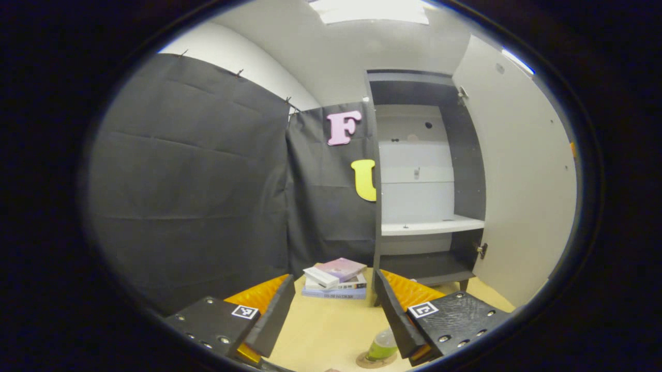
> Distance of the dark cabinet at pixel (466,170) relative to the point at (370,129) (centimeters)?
87.9 centimeters
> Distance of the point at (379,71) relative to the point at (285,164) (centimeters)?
103.2 centimeters
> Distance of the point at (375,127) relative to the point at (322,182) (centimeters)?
78.0 centimeters
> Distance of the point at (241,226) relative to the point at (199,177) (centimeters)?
40.2 centimeters
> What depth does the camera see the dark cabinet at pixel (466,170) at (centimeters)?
49.8 centimeters
